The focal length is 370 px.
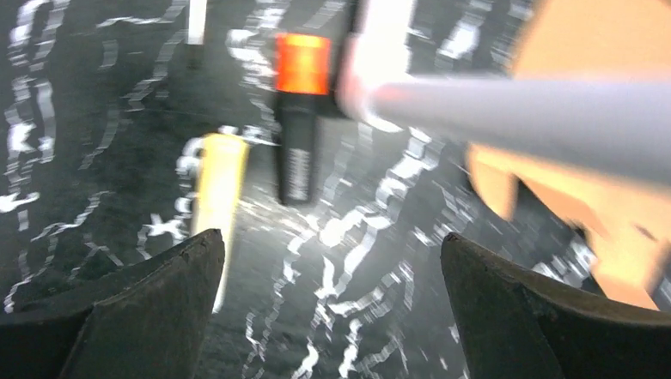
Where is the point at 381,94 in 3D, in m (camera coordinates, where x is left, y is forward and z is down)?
(-0.023, 0.189, -0.048)

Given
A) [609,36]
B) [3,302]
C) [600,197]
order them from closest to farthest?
[3,302] → [609,36] → [600,197]

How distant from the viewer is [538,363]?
78 millimetres

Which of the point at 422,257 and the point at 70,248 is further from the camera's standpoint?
the point at 422,257

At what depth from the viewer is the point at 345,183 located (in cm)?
26.2

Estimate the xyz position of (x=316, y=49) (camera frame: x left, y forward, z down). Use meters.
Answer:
(0.011, 0.217, -0.082)

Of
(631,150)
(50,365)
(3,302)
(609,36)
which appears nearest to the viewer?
(50,365)

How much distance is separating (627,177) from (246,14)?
0.202 metres

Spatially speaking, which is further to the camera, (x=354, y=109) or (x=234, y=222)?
(x=234, y=222)

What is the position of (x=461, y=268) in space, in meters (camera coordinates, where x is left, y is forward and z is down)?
(-0.043, 0.125, 0.027)

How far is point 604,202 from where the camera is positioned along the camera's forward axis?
1.113 ft

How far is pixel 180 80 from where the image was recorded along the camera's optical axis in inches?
8.46

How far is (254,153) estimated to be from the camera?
238 millimetres

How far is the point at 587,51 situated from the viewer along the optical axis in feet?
0.950

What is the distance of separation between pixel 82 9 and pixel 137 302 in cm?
18.3

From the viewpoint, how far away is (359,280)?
28.7 centimetres

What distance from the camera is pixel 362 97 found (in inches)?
8.17

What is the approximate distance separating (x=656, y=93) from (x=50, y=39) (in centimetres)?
25.2

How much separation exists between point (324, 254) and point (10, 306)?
0.196 m

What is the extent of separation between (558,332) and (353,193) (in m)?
0.198

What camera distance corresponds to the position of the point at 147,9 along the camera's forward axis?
0.201 m

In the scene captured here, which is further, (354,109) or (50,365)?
(354,109)

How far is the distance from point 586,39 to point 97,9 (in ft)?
1.096
